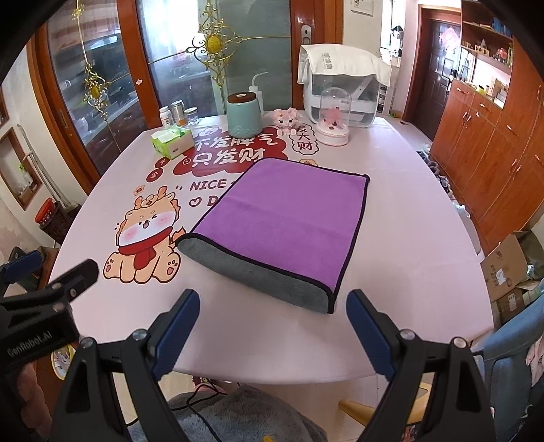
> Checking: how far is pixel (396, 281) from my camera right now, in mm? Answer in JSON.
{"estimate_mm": 312}
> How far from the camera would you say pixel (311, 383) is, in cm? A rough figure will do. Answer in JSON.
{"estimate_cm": 24}
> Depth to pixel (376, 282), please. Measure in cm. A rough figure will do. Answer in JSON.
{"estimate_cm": 31}
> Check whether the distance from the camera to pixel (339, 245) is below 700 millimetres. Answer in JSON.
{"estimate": true}
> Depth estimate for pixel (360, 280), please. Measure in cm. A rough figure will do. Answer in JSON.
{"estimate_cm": 32}
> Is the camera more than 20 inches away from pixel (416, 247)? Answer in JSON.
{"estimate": false}
